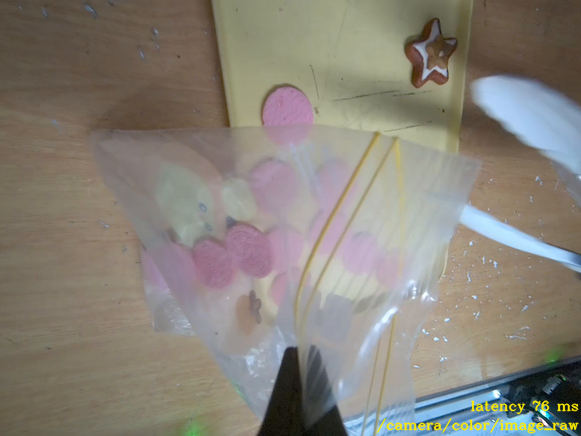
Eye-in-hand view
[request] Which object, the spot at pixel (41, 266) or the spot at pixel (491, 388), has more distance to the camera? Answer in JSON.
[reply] {"value": "spot at pixel (491, 388)"}
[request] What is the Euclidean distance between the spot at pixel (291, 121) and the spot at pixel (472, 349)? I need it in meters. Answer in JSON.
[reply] {"value_m": 0.414}
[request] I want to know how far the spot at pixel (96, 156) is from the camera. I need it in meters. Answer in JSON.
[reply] {"value_m": 0.178}
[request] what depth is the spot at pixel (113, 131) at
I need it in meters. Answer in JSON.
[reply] {"value_m": 0.179}
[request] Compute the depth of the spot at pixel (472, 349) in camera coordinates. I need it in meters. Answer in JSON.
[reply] {"value_m": 0.363}
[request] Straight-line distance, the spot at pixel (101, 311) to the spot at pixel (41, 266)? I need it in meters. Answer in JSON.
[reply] {"value_m": 0.053}
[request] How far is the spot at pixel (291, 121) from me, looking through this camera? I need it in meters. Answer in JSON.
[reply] {"value_m": 0.210}
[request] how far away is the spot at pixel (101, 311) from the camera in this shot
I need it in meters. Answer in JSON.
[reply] {"value_m": 0.209}
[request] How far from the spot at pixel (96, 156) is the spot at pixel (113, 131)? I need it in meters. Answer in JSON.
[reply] {"value_m": 0.020}
